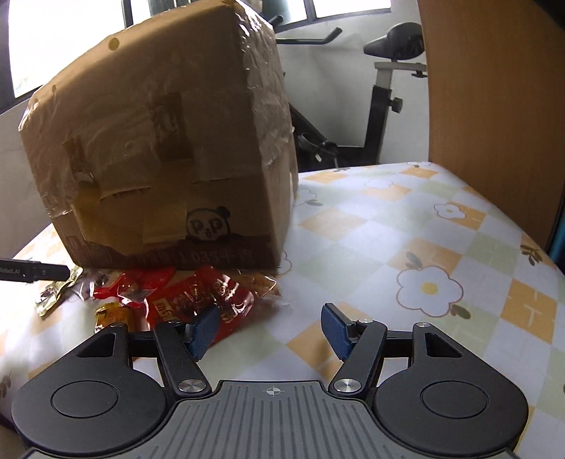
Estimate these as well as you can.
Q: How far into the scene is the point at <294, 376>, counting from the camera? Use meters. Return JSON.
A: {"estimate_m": 0.149}
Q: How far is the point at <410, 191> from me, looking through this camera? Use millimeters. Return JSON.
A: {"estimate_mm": 335}
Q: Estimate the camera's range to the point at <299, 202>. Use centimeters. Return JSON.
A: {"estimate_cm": 35.1}
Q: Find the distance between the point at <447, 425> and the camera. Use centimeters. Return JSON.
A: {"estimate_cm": 3.7}
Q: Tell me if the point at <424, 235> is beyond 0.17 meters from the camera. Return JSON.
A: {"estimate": true}
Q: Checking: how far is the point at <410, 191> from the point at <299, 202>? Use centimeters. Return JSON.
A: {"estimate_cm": 16.5}
